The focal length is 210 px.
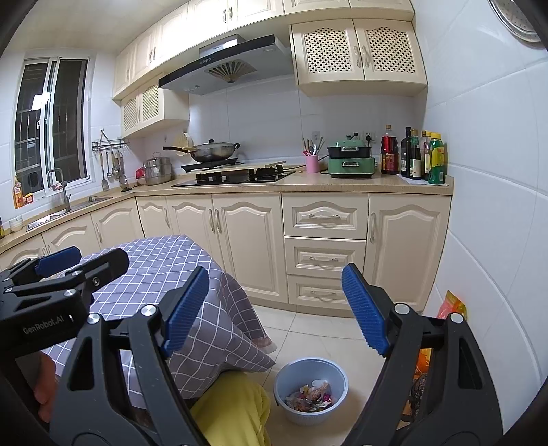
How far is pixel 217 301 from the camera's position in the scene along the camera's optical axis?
0.358 meters

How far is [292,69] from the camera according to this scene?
3.973 ft

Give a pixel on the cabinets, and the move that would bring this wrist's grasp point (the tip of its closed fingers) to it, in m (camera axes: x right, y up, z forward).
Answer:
(247, 240), offset (-0.157, -0.122, 1.007)

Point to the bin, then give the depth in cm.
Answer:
(337, 377), 55.1 cm

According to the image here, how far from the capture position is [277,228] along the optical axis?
3.443ft

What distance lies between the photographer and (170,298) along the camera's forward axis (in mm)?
78

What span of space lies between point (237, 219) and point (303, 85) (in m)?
0.844

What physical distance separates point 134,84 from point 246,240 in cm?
174.5

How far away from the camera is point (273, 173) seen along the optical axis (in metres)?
1.295

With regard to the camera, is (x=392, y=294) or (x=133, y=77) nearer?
(x=392, y=294)

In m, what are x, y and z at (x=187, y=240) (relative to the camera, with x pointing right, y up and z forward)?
(-0.280, -0.091, 0.622)

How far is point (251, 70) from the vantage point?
1225mm

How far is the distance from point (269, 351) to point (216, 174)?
3.362 feet

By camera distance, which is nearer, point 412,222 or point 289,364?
point 289,364

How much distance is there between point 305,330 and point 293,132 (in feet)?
4.221

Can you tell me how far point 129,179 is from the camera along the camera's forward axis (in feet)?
6.017

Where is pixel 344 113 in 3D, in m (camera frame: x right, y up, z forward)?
(0.459, 0.661, 1.264)

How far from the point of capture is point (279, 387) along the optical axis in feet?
1.772

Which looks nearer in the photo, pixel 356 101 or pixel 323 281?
pixel 323 281
